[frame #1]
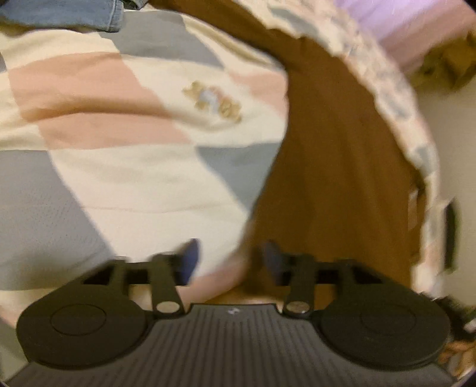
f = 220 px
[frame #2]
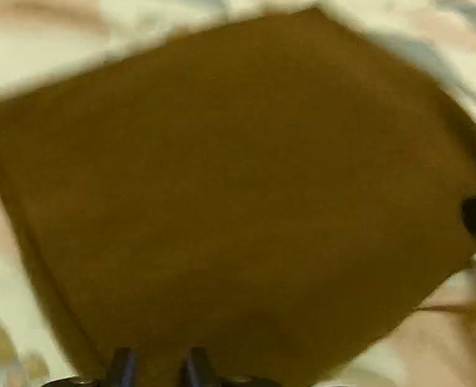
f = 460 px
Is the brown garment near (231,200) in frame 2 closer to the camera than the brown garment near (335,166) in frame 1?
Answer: yes
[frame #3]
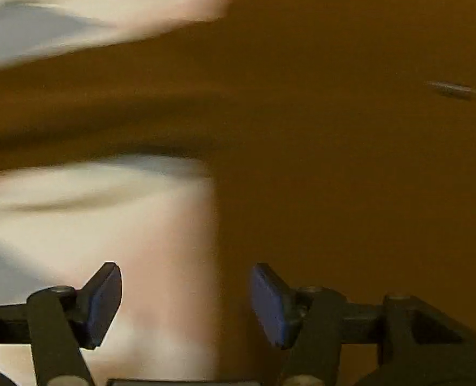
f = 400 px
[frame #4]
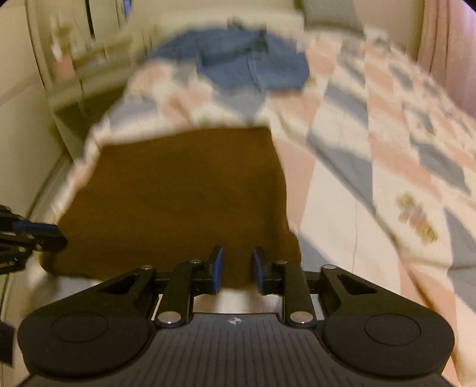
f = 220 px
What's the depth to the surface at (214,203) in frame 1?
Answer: ~18.7 centimetres
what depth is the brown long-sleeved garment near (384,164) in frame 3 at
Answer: ~26.0 centimetres
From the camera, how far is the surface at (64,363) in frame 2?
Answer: ~15.8 centimetres
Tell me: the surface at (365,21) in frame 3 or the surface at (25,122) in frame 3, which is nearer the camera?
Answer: the surface at (25,122) in frame 3
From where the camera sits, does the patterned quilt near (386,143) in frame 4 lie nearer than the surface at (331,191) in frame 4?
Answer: no
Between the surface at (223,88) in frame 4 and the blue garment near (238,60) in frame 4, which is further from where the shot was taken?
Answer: the blue garment near (238,60) in frame 4
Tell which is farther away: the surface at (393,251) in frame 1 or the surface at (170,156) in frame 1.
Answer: the surface at (393,251) in frame 1
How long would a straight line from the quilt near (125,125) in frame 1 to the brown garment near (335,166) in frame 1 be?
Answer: ~25.1 centimetres
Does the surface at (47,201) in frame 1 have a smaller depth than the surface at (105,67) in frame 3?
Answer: yes
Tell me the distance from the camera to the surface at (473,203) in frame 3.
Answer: ~24.6 centimetres
